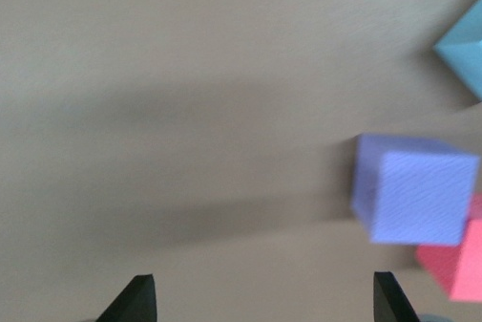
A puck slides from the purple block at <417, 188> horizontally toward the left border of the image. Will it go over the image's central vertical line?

Yes.

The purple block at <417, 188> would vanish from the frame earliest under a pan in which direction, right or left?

Left.

